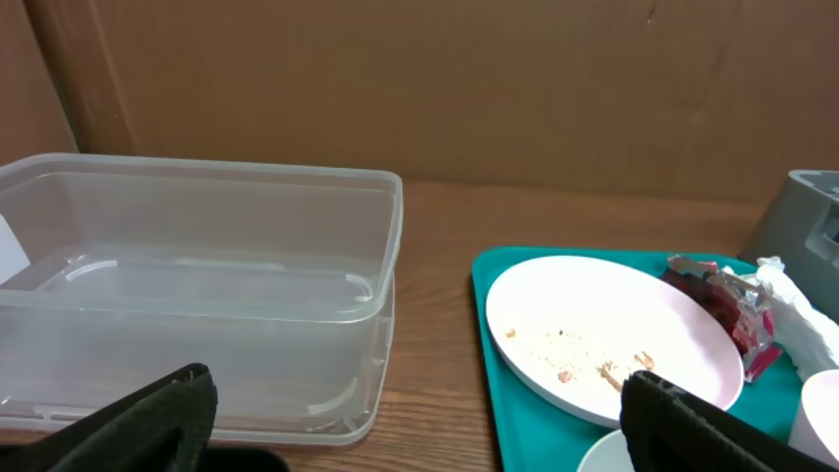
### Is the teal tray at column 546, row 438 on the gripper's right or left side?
Right.

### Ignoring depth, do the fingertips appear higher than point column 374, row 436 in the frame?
Yes.

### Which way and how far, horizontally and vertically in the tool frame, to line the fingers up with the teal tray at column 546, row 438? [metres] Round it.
0.08 metres right and 0.16 metres down.

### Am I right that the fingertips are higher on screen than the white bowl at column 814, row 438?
Yes.

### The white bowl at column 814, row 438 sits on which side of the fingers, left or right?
Right.

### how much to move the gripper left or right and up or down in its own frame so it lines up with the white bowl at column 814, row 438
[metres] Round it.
0.21 metres right and 0.12 metres down.

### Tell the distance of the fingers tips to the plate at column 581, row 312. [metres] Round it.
0.31 metres.

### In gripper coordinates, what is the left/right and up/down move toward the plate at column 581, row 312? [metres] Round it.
0.14 metres right and 0.15 metres down.

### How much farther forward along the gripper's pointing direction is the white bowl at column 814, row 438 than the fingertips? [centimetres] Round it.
8 centimetres.

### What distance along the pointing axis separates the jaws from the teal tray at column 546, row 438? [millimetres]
114 millimetres.

